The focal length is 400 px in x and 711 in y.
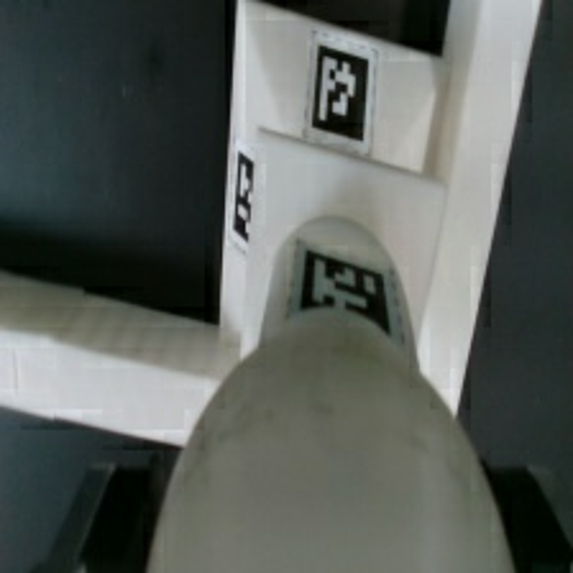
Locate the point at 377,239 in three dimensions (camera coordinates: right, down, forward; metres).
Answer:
(0.027, -0.007, 0.124)

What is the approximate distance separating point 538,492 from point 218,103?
14.3 cm

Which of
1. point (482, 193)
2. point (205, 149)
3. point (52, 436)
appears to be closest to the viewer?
point (482, 193)

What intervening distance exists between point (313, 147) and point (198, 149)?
0.079 meters

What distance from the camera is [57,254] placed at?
193 mm

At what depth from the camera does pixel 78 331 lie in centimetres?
17.7

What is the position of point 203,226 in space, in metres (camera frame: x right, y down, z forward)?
(-0.041, -0.015, 0.190)

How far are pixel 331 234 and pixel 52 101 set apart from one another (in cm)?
13.7

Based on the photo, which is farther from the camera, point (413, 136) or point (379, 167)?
point (413, 136)

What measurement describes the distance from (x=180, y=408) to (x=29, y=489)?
107mm

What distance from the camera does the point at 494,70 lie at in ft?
0.481

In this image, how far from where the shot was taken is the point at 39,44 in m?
0.173

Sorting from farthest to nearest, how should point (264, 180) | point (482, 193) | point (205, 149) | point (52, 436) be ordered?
point (52, 436)
point (205, 149)
point (482, 193)
point (264, 180)

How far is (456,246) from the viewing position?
0.160m

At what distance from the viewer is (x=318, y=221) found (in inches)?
4.81

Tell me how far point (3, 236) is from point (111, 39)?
77 millimetres

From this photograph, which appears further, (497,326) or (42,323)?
(497,326)

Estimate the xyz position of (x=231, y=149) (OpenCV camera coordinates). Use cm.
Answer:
(-2.6, -3.2, 17.5)

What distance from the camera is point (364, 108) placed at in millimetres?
163

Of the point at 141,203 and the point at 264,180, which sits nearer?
the point at 264,180

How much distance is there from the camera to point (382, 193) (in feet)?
0.405

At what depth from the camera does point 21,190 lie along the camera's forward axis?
0.186 m
